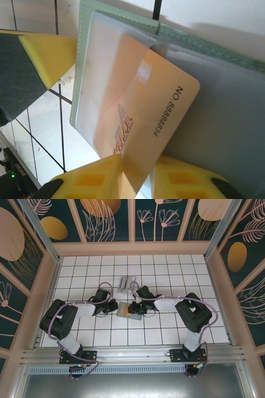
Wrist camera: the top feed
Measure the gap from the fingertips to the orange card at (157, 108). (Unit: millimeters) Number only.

41

